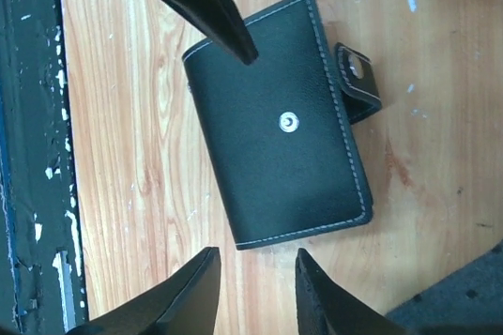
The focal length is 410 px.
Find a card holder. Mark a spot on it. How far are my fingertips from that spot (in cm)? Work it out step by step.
Where the fingertips would meet: at (254, 257), depth: about 14.9 cm
Card holder: at (281, 105), depth: about 18.5 cm
Ahead = object depth - fingertip depth = 18.5 - 14.9 = 3.6 cm
Right of the fingertips: about 1.1 cm
Down from the fingertips: about -6.5 cm
Total distance = sqrt(ahead^2 + right^2 + down^2) = sqrt(3.6^2 + 1.1^2 + (-6.5)^2) = 7.5 cm
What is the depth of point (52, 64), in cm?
26.4
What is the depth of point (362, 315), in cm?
8.5
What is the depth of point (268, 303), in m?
0.22
